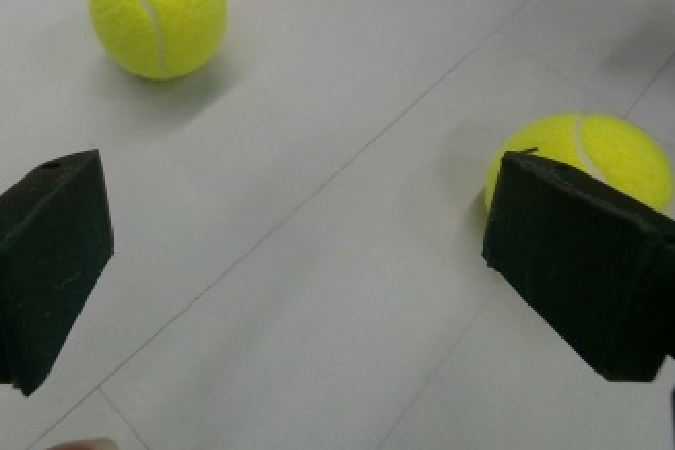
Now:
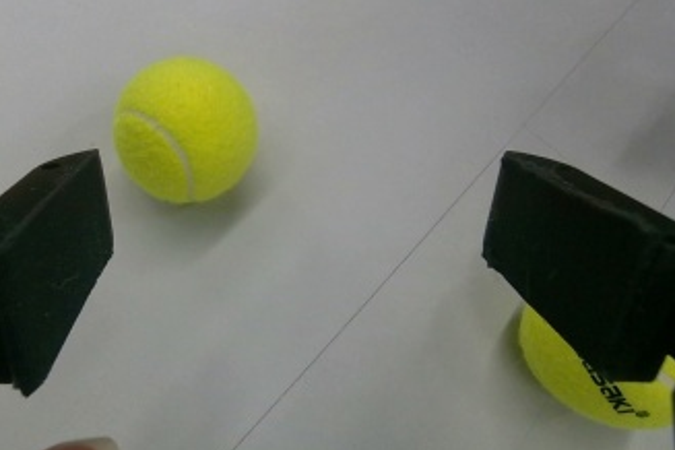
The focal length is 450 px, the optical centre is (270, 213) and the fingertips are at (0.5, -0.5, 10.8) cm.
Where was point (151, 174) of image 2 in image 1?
[121, 32]
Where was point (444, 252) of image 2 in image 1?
[414, 135]
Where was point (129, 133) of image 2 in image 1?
out of view
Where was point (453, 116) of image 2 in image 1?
[425, 20]
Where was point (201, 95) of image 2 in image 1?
out of view
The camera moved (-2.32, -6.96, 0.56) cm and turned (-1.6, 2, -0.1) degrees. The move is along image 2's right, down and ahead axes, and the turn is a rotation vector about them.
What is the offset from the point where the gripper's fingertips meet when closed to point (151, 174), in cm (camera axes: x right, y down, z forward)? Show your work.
Match in image 1: (121, 32)
Lens distortion: small
Corrected for the turn = (121, 32) rotated by (1.6, -2, 0.1) degrees = (102, 15)
Parallax in y = 15 - 174 = -159 px
Pixels from centre = 15 - 213 = -198 px
Depth = (focal length * move down - pixels from centre * move ahead) / parallax = (450 * (-6.96) - (-198) * 0.56) / (-159) = (-3132 - (-110.88)) / (-159) = -3021.12 / (-159) = 19.0 cm
Right of the camera = (x - centre x) * depth / focal length = (151 - 270) * 19.0 / 450 = -5.0 cm
Down from the camera = (y - centre y) * depth / focal length = (174 - 213) * 19.0 / 450 = -1.6 cm
Offset = (right, down, depth) - fingertips = (-5.0, -1.6, 19.0) - (0.5, -0.5, 10.8) = (-5.5, -1.1, 8.2) cm
Would closing now pinch that exact spot? no
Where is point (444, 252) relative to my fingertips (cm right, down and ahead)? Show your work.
Match in image 1: (414, 135)
Lens distortion: small
Corrected for the turn = (414, 135) rotated by (1.6, -2, 0.1) degrees = (398, 123)
Parallax in y = 123 - 252 = -129 px
Pixels from centre = 123 - 213 = -90 px
Depth = (focal length * move down - pixels from centre * move ahead) / parallax = (450 * (-6.96) - (-90) * 0.56) / (-129) = (-3132 - (-50.4)) / (-129) = -3081.6 / (-129) = 23.9 cm
Right of the camera = (x - centre x) * depth / focal length = (444 - 270) * 23.9 / 450 = 9.2 cm
Down from the camera = (y - centre y) * depth / focal length = (252 - 213) * 23.9 / 450 = 2.1 cm
Offset = (right, down, depth) - fingertips = (9.2, 2.1, 23.9) - (0.5, -0.5, 10.8) = (8.7, 2.6, 13.1) cm
Would closing now pinch that exact spot? no
